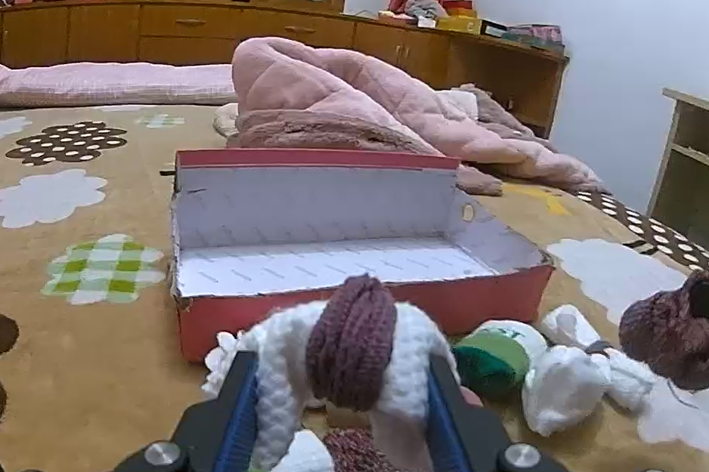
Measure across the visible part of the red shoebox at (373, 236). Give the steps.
Physical size ≈ 30.2 cm
Edges: (173, 257), (504, 224)
Size in pixels = √((504 − 173)² + (257 − 224)²) = 333 px
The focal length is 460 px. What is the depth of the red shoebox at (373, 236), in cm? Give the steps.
Distance = focal length × physical size / size in pixels = 460 × 30.2 / 333 = 41.7 cm
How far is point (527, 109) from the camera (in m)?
2.162
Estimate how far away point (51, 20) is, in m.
1.793
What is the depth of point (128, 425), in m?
0.218
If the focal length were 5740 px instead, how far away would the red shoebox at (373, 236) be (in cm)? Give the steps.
Distance = focal length × physical size / size in pixels = 5740 × 30.2 / 333 = 520.6 cm
